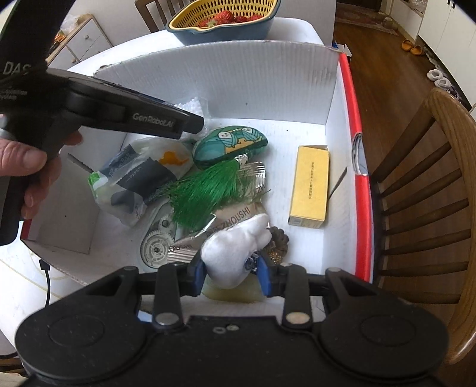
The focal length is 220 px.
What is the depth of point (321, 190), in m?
0.182
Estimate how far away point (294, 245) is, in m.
0.196
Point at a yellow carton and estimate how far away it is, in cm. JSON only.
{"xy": [309, 185], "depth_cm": 18.5}
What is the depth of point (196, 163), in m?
0.189
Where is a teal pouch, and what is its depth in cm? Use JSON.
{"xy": [229, 143], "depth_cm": 18.6}
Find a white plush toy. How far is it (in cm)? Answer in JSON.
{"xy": [234, 250], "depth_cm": 12.3}
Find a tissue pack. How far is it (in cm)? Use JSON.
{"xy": [139, 181], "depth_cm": 20.3}
